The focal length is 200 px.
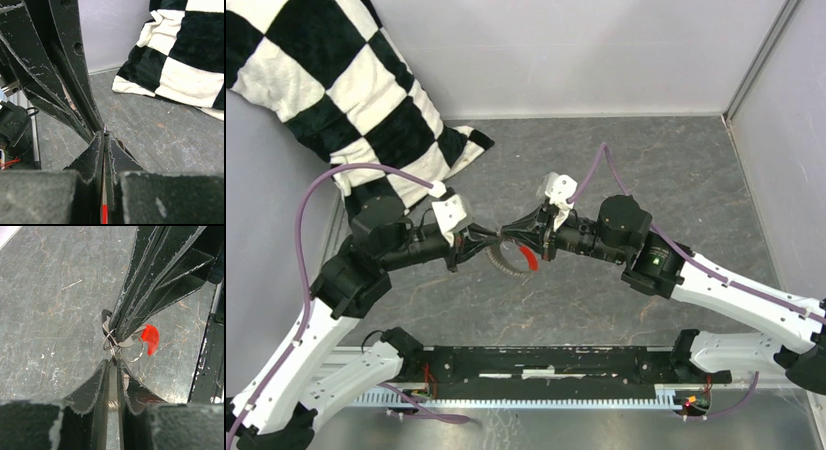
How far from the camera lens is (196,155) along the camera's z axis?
50.8 centimetres

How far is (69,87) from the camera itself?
0.15 metres

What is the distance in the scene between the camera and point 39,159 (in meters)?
0.49

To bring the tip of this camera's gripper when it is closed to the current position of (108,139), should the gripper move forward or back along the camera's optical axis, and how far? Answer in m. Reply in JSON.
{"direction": "back", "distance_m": 0.023}

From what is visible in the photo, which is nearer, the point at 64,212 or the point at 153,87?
the point at 64,212

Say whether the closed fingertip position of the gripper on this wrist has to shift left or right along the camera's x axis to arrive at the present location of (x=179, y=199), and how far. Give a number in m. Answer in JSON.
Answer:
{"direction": "right", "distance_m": 0.016}

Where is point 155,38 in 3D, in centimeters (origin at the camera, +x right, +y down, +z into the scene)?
(12.4, -21.1, 58.1)

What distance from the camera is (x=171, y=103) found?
0.62 metres

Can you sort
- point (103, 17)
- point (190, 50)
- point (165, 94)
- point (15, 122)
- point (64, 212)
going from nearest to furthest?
point (64, 212)
point (15, 122)
point (190, 50)
point (165, 94)
point (103, 17)

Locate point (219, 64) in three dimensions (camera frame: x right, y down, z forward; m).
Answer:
(0.265, -0.118, 0.501)

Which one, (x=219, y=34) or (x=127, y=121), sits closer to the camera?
(x=219, y=34)

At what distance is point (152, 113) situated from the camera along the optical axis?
592 mm

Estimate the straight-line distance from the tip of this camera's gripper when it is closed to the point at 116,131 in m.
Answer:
0.41

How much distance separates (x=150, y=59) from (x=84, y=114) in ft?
1.58

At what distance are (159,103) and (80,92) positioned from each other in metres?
0.49

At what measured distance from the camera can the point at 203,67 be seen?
0.51 meters

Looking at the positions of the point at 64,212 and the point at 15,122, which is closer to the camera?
the point at 64,212

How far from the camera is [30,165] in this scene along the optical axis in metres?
0.48

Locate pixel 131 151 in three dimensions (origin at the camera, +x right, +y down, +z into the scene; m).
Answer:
(0.049, 0.098, 0.505)

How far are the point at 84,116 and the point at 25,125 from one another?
1.032ft

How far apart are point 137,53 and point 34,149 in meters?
0.41

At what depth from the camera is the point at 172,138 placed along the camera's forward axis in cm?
54.0

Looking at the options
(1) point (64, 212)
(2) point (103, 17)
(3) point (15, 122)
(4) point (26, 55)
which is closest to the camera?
(1) point (64, 212)

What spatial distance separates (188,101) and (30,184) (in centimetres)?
59.6

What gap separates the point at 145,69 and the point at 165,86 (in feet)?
0.27

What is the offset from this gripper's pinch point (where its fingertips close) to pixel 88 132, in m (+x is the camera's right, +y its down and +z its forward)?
(-0.014, 0.000, 0.017)

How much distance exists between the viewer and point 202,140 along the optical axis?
0.54m
